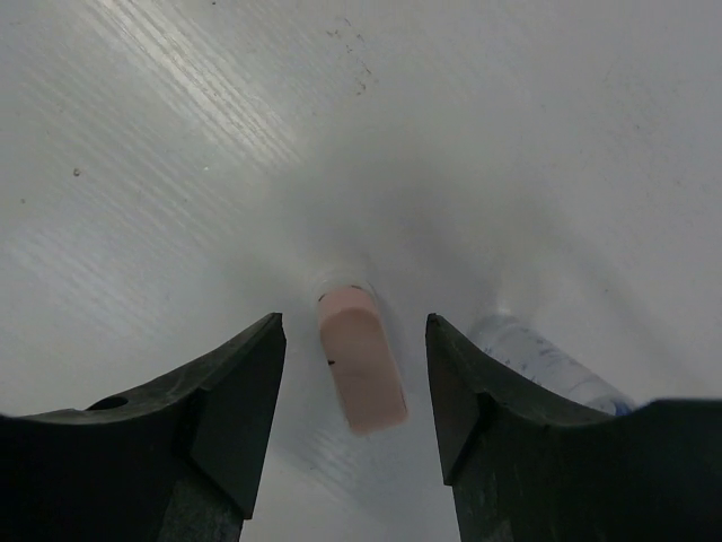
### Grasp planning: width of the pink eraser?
Approx. 22 millimetres.

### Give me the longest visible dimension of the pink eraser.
Approx. 58 millimetres.

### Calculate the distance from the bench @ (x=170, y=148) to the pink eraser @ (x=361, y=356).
Approx. 106 millimetres.

